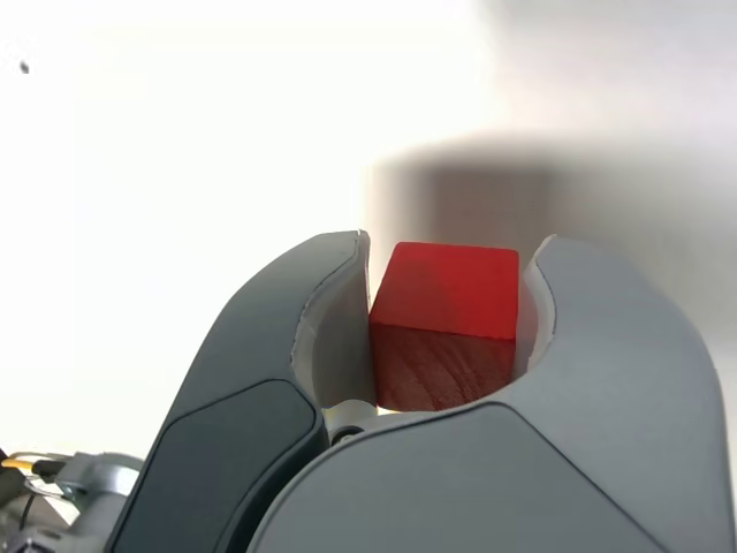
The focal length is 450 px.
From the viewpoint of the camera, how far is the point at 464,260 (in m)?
0.12

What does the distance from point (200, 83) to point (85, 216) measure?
116mm

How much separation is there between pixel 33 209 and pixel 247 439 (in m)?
0.27

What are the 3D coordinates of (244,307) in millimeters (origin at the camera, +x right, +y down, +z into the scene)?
(-24, 6, 90)

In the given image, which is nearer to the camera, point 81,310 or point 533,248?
point 533,248

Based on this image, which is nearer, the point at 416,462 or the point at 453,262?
the point at 416,462

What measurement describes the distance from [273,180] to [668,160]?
0.16 m

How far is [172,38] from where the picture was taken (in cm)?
18.4

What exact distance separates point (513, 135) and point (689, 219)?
7.9cm

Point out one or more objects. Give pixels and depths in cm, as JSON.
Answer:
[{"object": "red cube", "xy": [443, 322], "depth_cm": 10.9}]

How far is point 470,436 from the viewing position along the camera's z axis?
5.9 cm

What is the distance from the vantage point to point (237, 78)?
18.7 centimetres

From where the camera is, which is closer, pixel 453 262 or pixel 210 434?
pixel 210 434

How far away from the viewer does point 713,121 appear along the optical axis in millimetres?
157

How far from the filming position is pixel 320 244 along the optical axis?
107 millimetres

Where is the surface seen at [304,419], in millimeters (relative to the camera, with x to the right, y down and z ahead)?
(-9, 22, 68)

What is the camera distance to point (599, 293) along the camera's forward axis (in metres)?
0.08

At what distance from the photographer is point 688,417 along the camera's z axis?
58 mm
